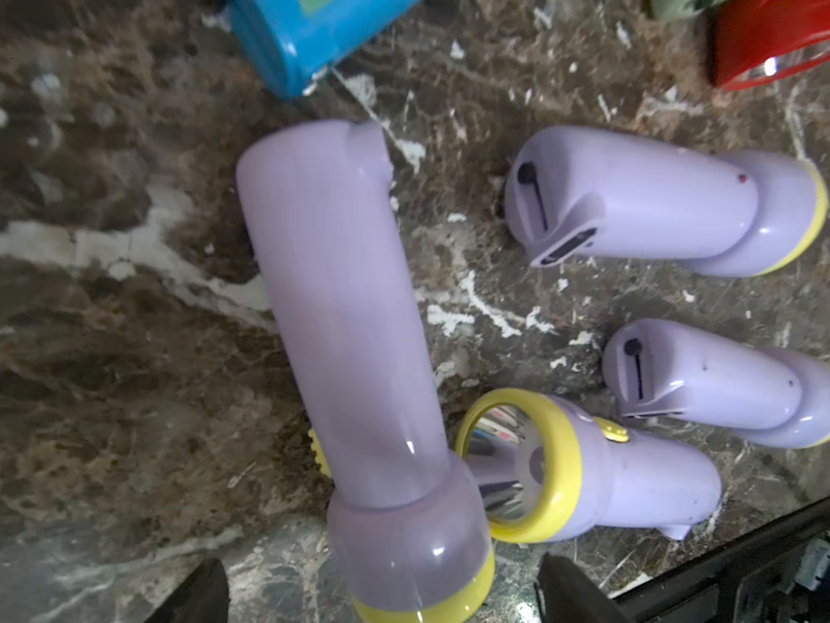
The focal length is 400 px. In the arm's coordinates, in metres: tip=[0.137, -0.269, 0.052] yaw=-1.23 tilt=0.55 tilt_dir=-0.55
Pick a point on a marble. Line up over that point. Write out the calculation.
Marble: at (64, 422)
Spot straight below the gripper: (370, 564)
Offset right in the image ~ -0.068 m
Offset up in the image ~ 0.034 m
Image right, in the arm's axes = (cos(yaw), sin(yaw)) = (cos(-1.23), sin(-1.23)) = (0.334, -0.942)
Image up, in the arm's axes = (-sin(yaw), cos(yaw)) = (0.942, 0.334)
Move = offset right * image right + offset up * image up = -0.068 * (0.334, -0.942) + 0.034 * (0.942, 0.334) = (0.009, 0.075) m
New position = tip + move = (0.137, -0.269) + (0.009, 0.075) = (0.146, -0.194) m
Length of the move = sqrt(0.009**2 + 0.075**2) = 0.076 m
Lined up before moving (within 0.02 m)? 0.076 >= 0.02, so no
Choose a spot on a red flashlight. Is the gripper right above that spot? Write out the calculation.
Red flashlight: at (775, 37)
Spot straight below the gripper: (370, 564)
Offset right in the image ~ 0.170 m
Offset up in the image ~ 0.154 m
Image right, in the arm's axes = (cos(yaw), sin(yaw)) = (cos(-1.23), sin(-1.23)) = (0.334, -0.942)
Image up, in the arm's axes = (-sin(yaw), cos(yaw)) = (0.942, 0.334)
Move = offset right * image right + offset up * image up = 0.170 * (0.334, -0.942) + 0.154 * (0.942, 0.334) = (0.202, -0.109) m
New position = tip + move = (0.137, -0.269) + (0.202, -0.109) = (0.339, -0.378) m
Length of the move = sqrt(0.202**2 + (-0.109)**2) = 0.230 m
Lined up (within 0.02 m)? 0.230 >= 0.02, so no
